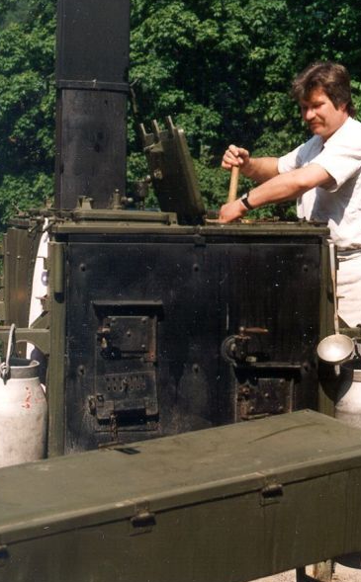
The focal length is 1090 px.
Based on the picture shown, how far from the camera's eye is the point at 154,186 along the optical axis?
4.96 meters

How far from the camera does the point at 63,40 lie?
7034mm

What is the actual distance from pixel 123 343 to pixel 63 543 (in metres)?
1.26

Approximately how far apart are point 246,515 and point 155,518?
38 cm

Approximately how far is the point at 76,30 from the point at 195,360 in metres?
3.35

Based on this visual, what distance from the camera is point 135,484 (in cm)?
357

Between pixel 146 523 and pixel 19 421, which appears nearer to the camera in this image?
pixel 146 523

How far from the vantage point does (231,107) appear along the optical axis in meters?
24.8

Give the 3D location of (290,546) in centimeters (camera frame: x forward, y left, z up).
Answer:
(382, -38, -89)

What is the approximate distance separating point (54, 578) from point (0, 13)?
2354 centimetres

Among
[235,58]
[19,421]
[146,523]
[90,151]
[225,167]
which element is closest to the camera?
[146,523]

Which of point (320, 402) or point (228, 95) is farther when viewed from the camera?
point (228, 95)

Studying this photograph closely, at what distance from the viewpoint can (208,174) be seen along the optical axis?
21.9 meters

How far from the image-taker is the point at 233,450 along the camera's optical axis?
13.1 ft

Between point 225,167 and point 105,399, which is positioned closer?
point 105,399

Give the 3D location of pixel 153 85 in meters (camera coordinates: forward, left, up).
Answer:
(23.77, 0.59, 4.53)

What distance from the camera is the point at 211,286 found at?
456 cm

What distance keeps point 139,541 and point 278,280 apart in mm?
1602

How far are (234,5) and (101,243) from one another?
20137 mm

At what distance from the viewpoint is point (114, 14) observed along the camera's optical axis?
7.16 meters

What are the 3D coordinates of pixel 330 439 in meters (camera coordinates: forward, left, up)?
(4.16, -0.57, -0.57)

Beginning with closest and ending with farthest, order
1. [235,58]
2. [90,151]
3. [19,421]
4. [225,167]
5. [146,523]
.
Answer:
[146,523] → [19,421] → [225,167] → [90,151] → [235,58]

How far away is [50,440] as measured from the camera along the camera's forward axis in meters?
4.43
